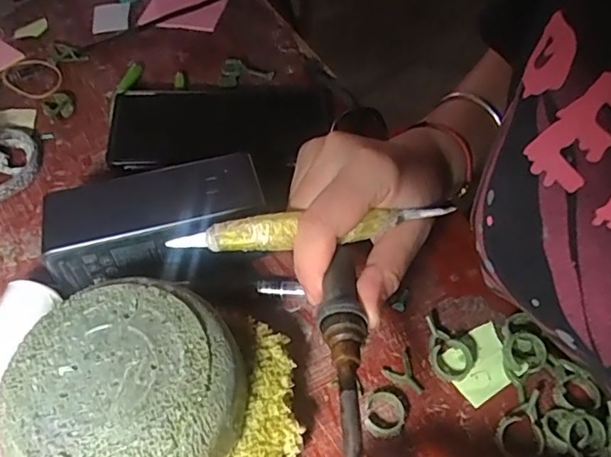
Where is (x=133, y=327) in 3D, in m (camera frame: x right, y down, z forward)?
(-0.078, 0.045, 0.246)

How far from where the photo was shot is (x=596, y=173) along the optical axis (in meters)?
0.221

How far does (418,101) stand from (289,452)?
1512 millimetres

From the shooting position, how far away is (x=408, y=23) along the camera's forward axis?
1758mm

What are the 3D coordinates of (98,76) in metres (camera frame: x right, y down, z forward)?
(-0.184, -0.134, 0.480)

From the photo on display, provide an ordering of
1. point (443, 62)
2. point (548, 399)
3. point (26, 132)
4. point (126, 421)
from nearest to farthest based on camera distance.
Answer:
point (126, 421) < point (548, 399) < point (26, 132) < point (443, 62)

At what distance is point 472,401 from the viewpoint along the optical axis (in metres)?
0.298

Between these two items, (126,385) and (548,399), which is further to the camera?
(548,399)

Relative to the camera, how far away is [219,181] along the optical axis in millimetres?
326

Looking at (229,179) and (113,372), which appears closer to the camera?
(113,372)

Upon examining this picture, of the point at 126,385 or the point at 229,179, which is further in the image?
the point at 229,179

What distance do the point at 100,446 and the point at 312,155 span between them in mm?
176

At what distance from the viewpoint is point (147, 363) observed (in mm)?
237

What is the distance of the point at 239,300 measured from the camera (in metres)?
0.333

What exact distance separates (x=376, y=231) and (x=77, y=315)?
153mm

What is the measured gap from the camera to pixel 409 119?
1641 mm

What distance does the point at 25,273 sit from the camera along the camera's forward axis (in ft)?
1.166

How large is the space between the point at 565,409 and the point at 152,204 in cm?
25.3

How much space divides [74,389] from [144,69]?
1.073 ft

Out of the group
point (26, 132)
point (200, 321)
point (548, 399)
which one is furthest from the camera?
point (26, 132)

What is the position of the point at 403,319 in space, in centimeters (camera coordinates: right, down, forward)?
(5.9, 5.5, 32.9)

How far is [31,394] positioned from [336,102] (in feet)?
1.011

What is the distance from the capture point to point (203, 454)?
22.6 centimetres
